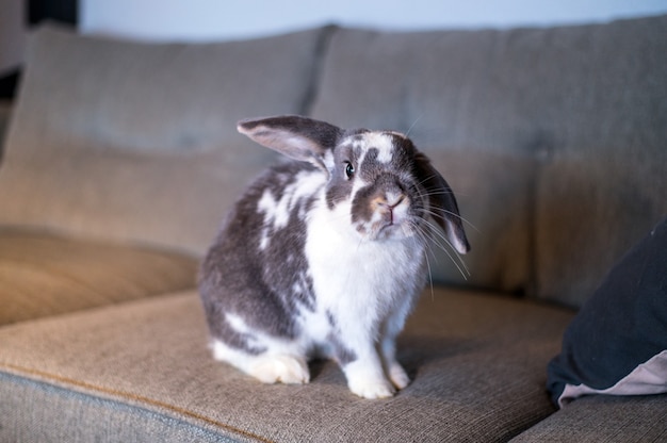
Prompt: What depth does the camera see the rabbit at (325, 253) at?
Response: 119.2 cm.

